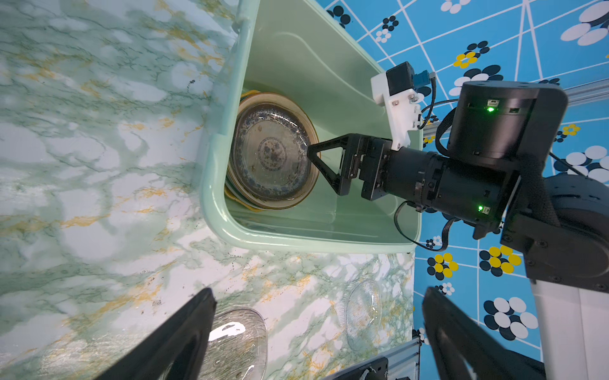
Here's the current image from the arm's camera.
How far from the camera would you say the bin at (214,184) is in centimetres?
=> 15.5 cm
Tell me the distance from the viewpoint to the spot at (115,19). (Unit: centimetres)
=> 27.0 cm
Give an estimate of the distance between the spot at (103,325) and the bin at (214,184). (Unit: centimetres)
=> 24.6 cm
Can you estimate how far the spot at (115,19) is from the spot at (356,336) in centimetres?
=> 70.8 cm
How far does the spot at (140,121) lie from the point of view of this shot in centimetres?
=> 28.0 cm
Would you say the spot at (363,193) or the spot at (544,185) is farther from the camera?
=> the spot at (363,193)
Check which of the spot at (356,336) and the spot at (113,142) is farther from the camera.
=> the spot at (356,336)
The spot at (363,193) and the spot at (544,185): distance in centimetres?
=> 14.8 cm
